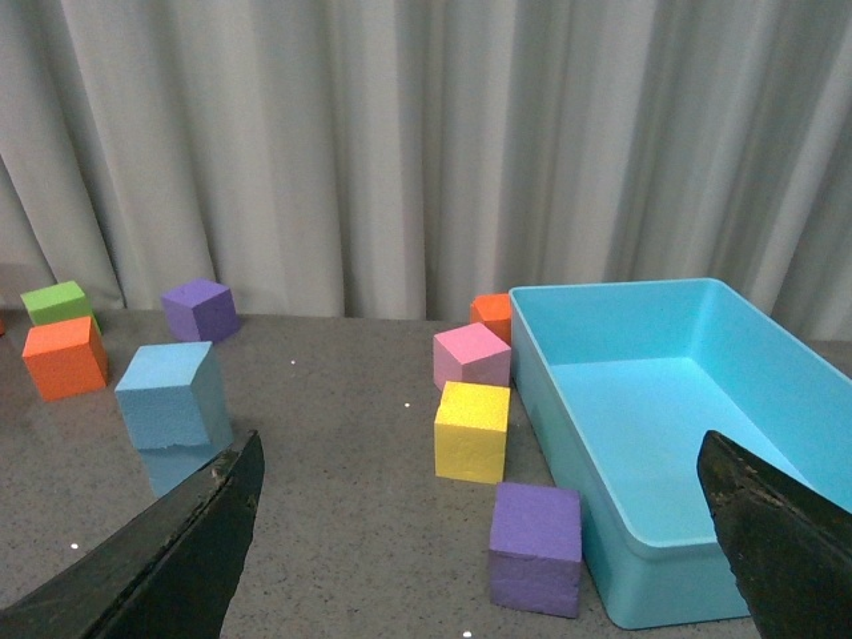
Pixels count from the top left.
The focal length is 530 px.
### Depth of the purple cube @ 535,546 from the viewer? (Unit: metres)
about 0.334 metres

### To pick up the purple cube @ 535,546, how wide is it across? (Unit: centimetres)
about 5.8 centimetres

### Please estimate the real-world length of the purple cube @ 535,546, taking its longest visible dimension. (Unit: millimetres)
about 81 millimetres

